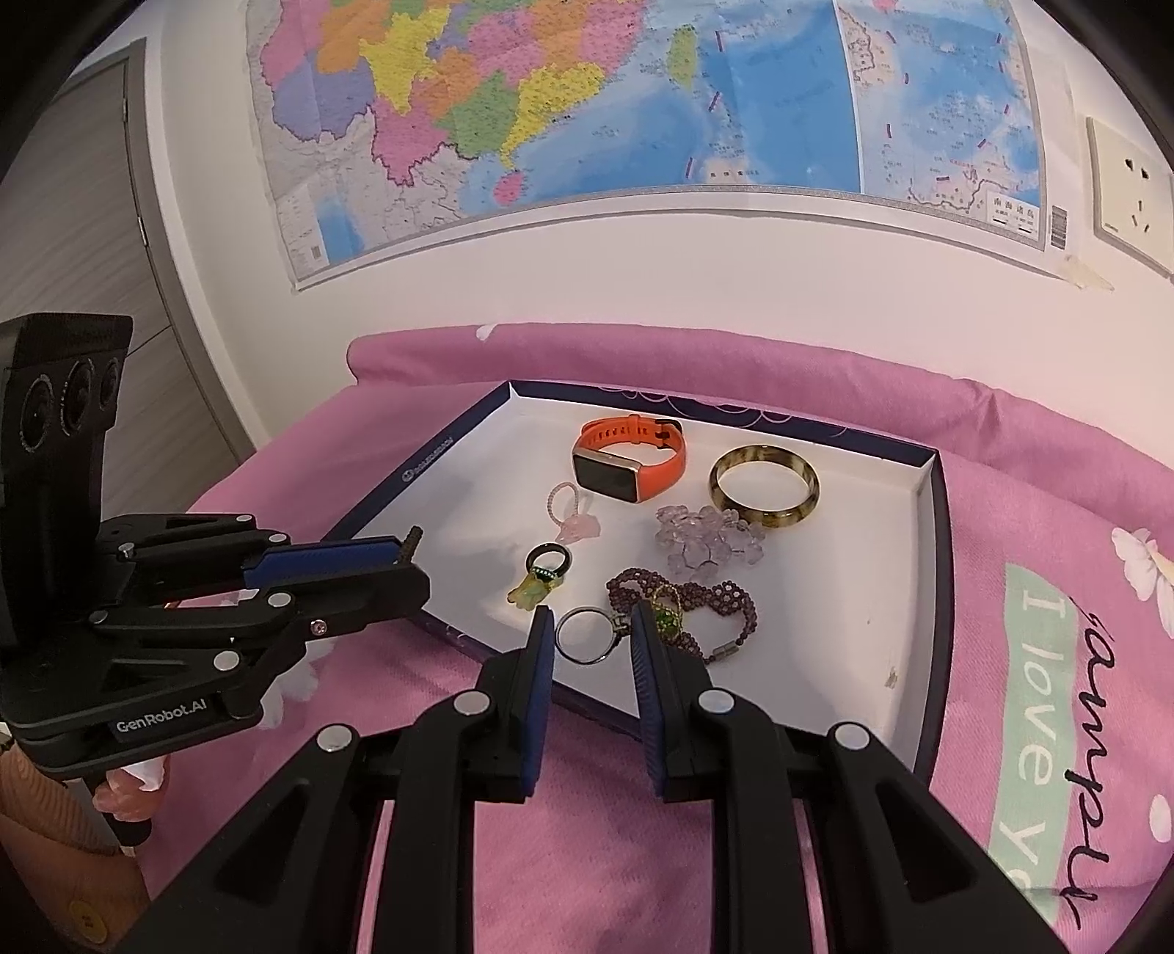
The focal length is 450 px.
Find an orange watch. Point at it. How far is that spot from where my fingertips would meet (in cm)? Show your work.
Where the fingertips would meet: pixel (593, 631), depth ≈ 12.9 cm
Orange watch: pixel (601, 472), depth ≈ 24.4 cm
Ahead = object depth − fingertip depth = 24.4 − 12.9 = 11.5 cm
Right of the fingertips ≈ 0.5 cm
Down from the fingertips ≈ -5.6 cm
Total distance = √(ahead² + right² + down²) = √(11.5² + 0.5² + (-5.6)²) = 12.8 cm
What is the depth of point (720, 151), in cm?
21.9
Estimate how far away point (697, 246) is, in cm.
27.8
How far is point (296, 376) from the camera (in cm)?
77.5
